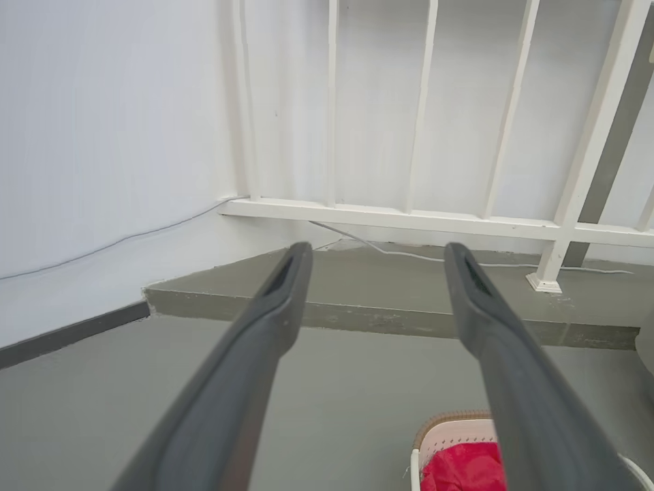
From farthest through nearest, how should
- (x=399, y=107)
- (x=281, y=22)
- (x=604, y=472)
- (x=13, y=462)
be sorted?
(x=399, y=107)
(x=281, y=22)
(x=13, y=462)
(x=604, y=472)

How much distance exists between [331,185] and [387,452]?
56.4 cm

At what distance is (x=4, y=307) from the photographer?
2.294ft

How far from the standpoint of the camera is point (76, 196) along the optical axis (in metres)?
0.683

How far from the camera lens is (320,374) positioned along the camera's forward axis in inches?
28.13

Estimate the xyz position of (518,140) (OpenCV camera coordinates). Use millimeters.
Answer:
(562, -312, 910)

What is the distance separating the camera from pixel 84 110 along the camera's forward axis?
626 millimetres

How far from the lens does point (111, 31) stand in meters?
0.595

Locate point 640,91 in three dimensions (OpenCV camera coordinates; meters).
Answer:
(0.809, -0.401, 0.736)

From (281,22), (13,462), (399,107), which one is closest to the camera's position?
(13,462)

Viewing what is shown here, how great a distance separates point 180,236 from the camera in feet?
2.747

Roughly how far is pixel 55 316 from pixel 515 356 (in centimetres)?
94.2

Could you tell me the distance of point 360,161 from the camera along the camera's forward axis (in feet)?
3.309

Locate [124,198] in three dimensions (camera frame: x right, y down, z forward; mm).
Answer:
(-419, -99, 731)

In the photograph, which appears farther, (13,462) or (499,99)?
(499,99)

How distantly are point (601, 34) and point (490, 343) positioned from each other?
1.129 m

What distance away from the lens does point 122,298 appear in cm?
83.0

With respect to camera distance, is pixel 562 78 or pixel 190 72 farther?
pixel 562 78

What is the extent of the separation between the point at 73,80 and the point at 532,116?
1067mm

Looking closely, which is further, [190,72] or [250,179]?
[250,179]

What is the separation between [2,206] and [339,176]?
0.756 m

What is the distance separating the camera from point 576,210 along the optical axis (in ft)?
2.398

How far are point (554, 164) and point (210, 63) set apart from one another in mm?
972
